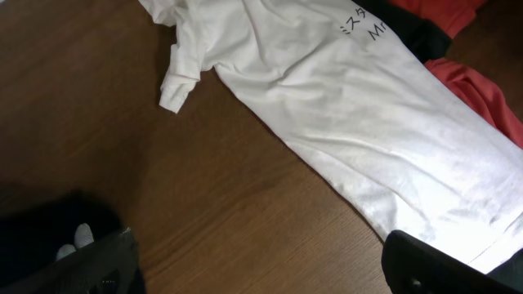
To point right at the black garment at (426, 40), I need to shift 7.8 inches right and 2.2 inches up.
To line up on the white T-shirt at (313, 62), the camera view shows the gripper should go up.
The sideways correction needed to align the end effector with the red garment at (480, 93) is 10.2 inches right.
